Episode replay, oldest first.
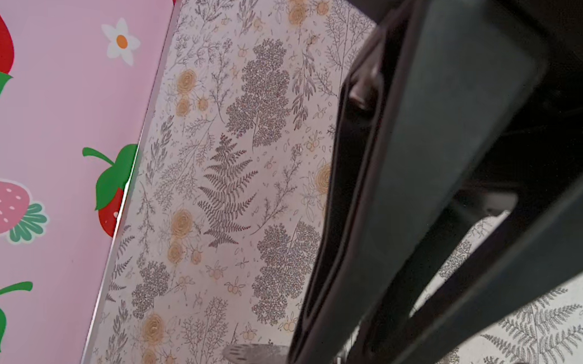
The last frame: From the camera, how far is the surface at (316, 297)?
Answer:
0.088 m.
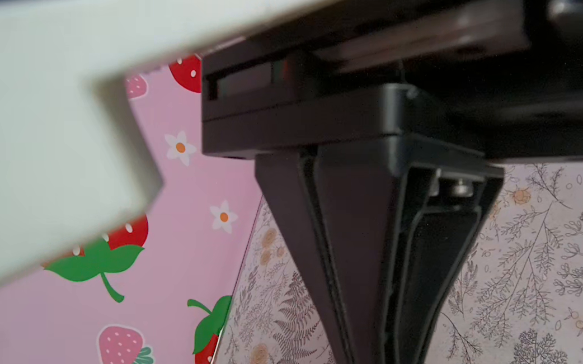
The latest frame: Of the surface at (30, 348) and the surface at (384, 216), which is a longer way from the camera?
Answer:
The surface at (30, 348).
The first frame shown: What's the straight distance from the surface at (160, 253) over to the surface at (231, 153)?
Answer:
0.176 m.
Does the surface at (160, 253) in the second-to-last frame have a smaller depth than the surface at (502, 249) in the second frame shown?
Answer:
No.
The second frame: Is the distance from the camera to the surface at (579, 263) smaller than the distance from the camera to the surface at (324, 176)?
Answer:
No.
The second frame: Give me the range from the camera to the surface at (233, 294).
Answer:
0.735 m.
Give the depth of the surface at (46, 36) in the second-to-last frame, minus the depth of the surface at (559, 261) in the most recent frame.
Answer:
0.227 m.
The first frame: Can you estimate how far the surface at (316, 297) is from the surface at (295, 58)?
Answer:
0.504 m.
